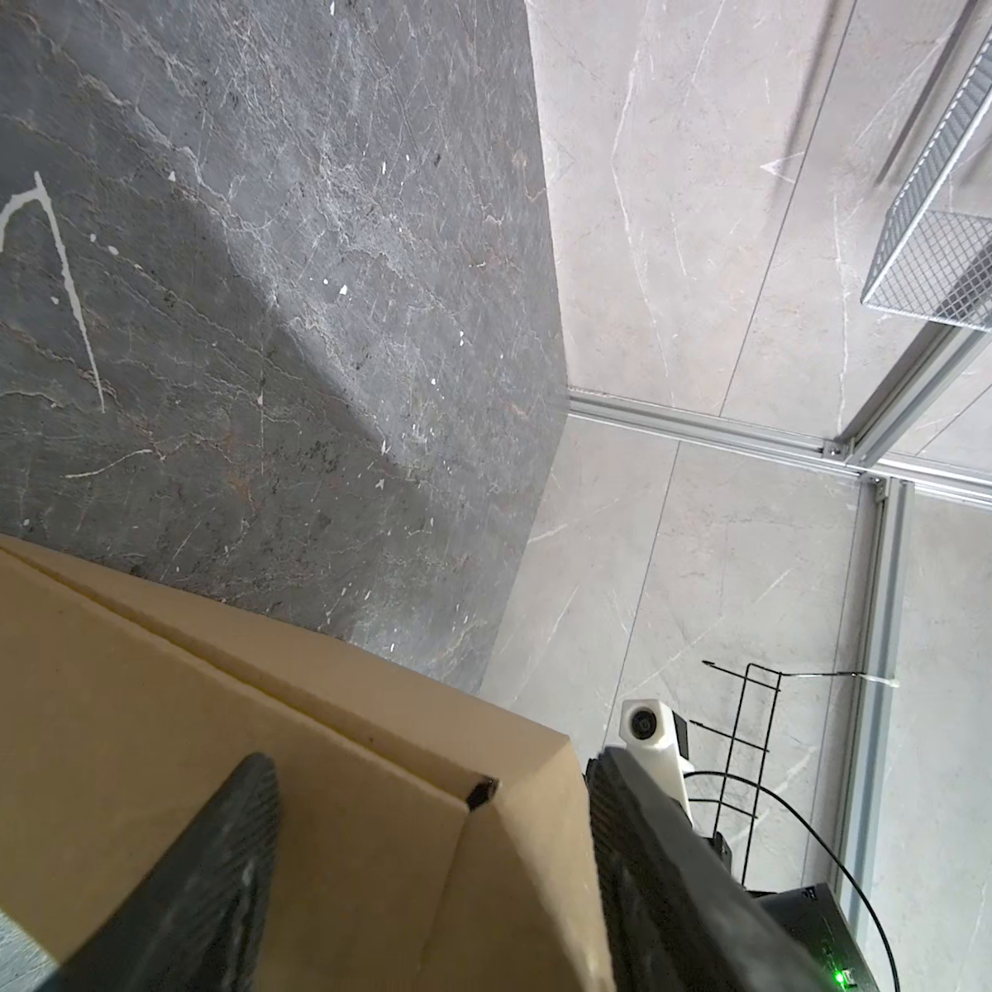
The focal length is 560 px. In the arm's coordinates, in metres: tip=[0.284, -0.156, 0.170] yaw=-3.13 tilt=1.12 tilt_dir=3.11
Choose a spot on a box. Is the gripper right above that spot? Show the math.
Box: at (160, 730)
Where the gripper would land: (228, 693)
Offset right in the image ≈ -0.011 m
Offset up in the image ≈ -0.002 m
Image right, in the arm's axes = (cos(yaw), sin(yaw)) = (cos(-3.13), sin(-3.13)) = (-1.000, -0.012)
Image up, in the arm's axes = (-sin(yaw), cos(yaw)) = (0.012, -1.000)
Move = offset right * image right + offset up * image up = -0.011 * (-1.000, -0.012) + (-0.002) * (0.012, -1.000) = (0.011, 0.002) m
Target = tip + move = (0.284, -0.156) + (0.011, 0.002) = (0.295, -0.154) m
Distance to move = sqrt(0.011^2 + 0.002^2) = 0.011 m
Lined up (within 0.02 m)? 0.011 < 0.02, so yes
